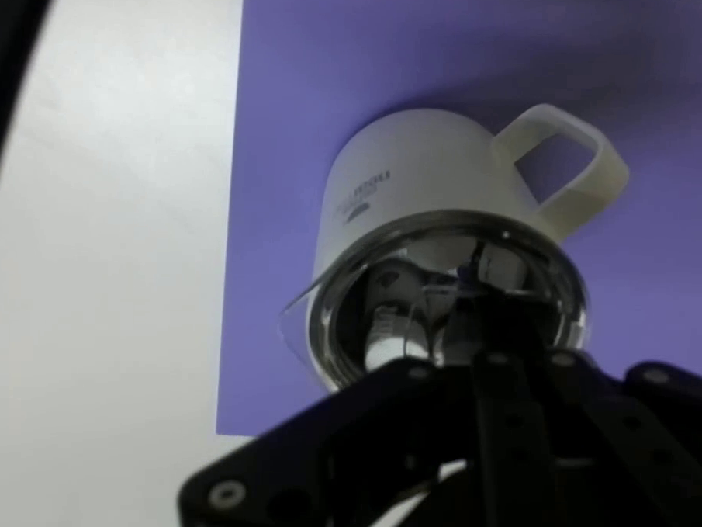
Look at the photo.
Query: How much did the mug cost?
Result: Can't tell from the photo.
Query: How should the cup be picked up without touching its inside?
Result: Grip it by the handle.
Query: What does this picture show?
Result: A black gripper reaches toward a pale mug with a shiny metal rim, set on a purple sheet over a white surface.
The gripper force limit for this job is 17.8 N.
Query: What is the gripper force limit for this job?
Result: The gripper force limit is 17.8 N.
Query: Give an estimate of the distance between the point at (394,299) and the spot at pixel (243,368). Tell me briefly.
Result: 150mm or so.
